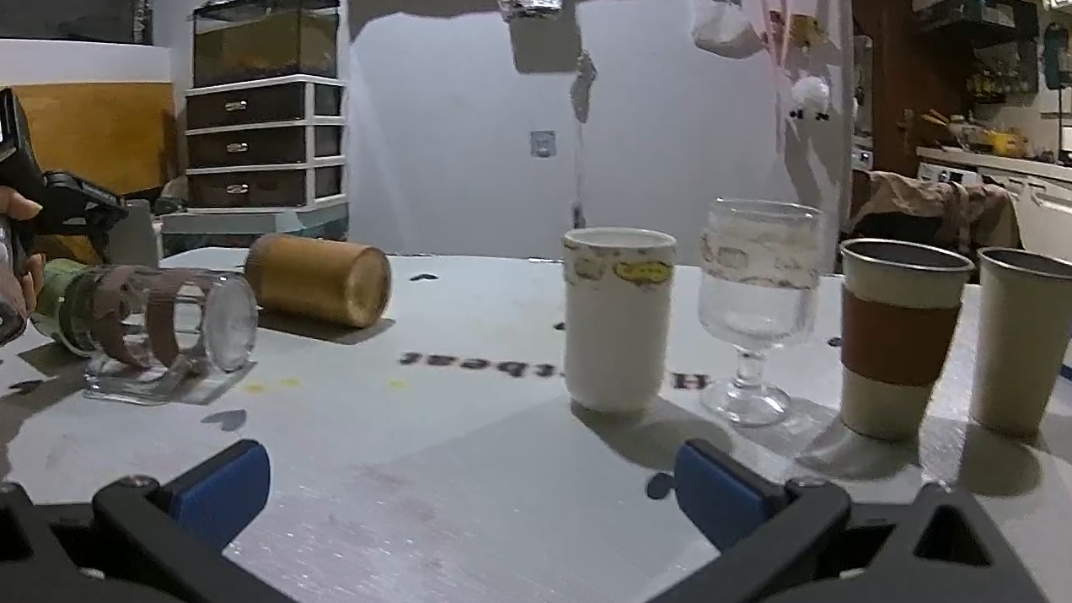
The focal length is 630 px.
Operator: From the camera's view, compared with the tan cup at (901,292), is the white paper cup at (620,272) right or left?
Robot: left
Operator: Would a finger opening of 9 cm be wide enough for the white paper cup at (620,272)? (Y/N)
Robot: Y
